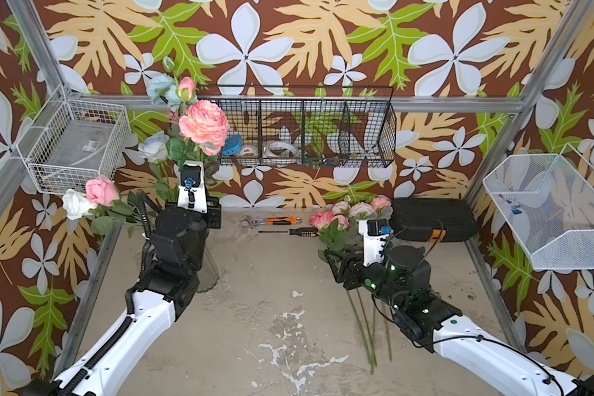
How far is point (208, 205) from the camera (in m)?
0.662
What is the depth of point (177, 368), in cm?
90.1
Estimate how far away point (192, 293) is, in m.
0.604
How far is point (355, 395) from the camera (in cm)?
85.5
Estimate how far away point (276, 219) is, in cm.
119.6
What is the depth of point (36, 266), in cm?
85.2
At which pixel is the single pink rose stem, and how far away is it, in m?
(341, 209), 1.174 m
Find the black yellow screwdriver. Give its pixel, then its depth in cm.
(312, 231), 114.3 cm
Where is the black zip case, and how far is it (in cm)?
(405, 215), 114.2 cm
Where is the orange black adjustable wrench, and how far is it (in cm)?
(249, 221), 118.2 cm
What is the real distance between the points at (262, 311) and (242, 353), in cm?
13.1
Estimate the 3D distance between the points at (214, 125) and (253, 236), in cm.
62.4
